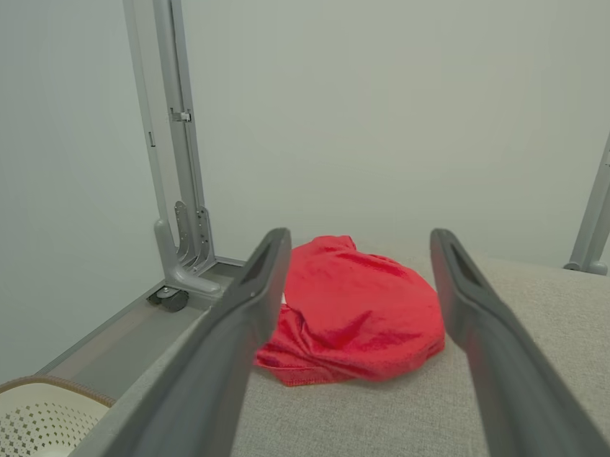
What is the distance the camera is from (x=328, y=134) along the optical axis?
0.828 meters

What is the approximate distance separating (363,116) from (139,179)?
0.535 metres

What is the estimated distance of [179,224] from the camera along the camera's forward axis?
3.592ft

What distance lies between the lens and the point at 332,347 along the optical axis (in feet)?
1.044

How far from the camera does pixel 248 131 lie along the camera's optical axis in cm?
90.2

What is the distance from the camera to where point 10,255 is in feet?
2.059

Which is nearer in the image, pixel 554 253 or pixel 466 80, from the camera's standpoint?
pixel 466 80

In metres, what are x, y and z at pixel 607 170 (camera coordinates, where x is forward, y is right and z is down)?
(0.637, 0.617, -0.119)

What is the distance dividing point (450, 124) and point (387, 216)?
0.850 ft

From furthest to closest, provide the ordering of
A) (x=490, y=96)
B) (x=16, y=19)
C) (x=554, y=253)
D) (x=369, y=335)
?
(x=554, y=253) → (x=490, y=96) → (x=16, y=19) → (x=369, y=335)

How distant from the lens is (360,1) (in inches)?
27.28

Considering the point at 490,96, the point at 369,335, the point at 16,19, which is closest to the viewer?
the point at 369,335

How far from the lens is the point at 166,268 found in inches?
38.31

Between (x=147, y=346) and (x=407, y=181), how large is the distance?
731 millimetres

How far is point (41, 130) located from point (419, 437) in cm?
73.1

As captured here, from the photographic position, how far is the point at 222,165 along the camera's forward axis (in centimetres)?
97.2

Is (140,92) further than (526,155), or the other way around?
(140,92)

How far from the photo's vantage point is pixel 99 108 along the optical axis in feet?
2.398

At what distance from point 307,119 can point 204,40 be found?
306 mm

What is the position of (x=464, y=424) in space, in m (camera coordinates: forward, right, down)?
(0.267, 0.127, 0.157)

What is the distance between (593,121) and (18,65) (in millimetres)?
1016

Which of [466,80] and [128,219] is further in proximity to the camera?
[128,219]

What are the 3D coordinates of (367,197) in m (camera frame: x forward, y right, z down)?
(0.852, 0.156, -0.076)
